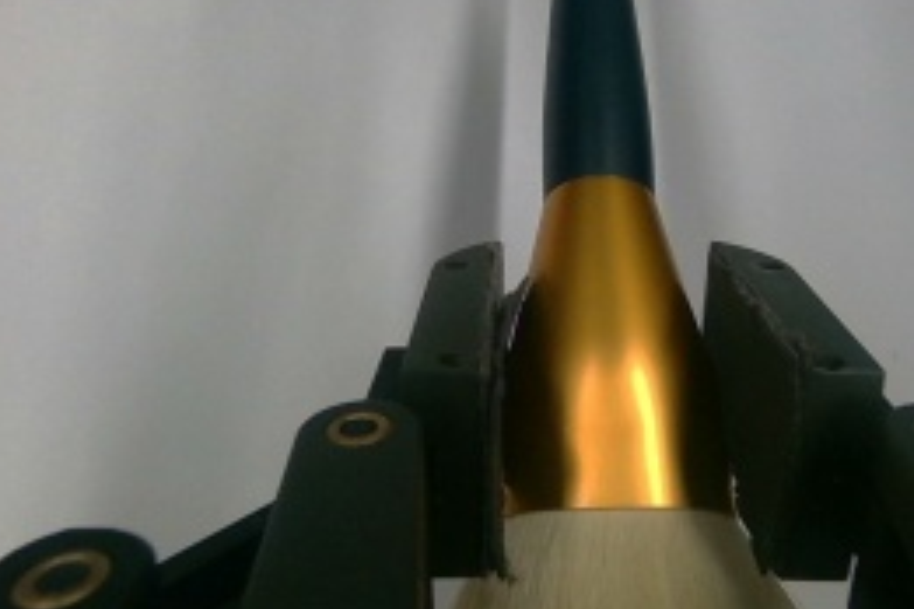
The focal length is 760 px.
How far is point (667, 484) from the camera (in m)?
0.071
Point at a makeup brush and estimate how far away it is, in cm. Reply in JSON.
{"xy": [635, 600], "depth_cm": 6.3}
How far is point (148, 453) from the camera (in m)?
0.179
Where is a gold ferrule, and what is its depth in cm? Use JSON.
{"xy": [614, 442], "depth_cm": 7.3}
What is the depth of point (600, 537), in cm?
6.7
